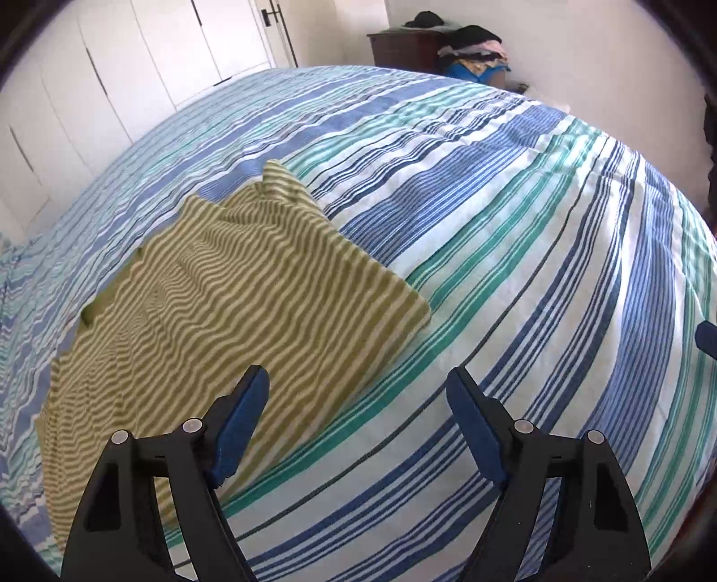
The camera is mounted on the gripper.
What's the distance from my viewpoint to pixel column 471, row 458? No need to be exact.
Roughly 4 inches from the viewpoint.
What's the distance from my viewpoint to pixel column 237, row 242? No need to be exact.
Roughly 8 inches from the viewpoint.
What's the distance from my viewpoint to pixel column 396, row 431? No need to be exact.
Roughly 4 inches from the viewpoint.
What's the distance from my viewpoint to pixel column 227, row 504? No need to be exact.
Roughly 4 inches from the viewpoint.
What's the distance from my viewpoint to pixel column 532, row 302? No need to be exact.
Roughly 5 inches from the viewpoint.
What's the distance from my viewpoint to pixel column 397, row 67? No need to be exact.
Roughly 49 inches from the viewpoint.
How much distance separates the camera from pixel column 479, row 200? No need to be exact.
I'd say 7 inches.
